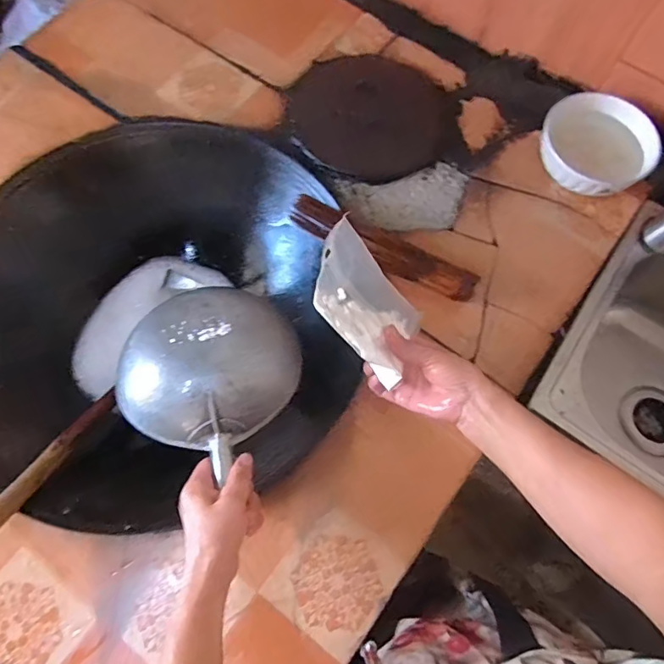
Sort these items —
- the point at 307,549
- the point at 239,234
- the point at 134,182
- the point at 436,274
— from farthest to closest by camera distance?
the point at 239,234, the point at 134,182, the point at 436,274, the point at 307,549

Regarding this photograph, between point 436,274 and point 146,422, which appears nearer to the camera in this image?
point 146,422

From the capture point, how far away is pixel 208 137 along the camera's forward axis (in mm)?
674

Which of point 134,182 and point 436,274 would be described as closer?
point 436,274

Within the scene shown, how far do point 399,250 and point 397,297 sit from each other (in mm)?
96

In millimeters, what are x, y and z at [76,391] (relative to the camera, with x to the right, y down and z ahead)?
(-368, 86, 696)

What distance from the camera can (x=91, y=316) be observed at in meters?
0.732

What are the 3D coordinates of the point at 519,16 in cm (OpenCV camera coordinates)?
(27.8, -46.8, 71.6)

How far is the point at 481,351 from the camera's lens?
2.053 feet

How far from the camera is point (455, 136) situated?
0.720 m

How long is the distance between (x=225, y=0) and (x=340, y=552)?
0.852 metres

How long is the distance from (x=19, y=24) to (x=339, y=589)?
1.459 m

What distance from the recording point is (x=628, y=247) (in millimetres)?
669

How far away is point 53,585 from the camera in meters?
0.525

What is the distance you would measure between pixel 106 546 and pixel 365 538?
0.289 meters

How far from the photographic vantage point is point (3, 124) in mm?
683

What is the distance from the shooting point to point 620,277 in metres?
0.655

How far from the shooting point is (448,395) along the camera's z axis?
20.06 inches

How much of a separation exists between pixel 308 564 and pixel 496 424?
26.2 cm

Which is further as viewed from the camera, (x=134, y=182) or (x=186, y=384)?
(x=134, y=182)

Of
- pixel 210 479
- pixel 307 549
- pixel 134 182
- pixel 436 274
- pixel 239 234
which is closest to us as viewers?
pixel 210 479

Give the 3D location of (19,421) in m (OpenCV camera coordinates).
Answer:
(-0.408, 0.117, 0.629)

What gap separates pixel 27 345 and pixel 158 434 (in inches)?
11.02
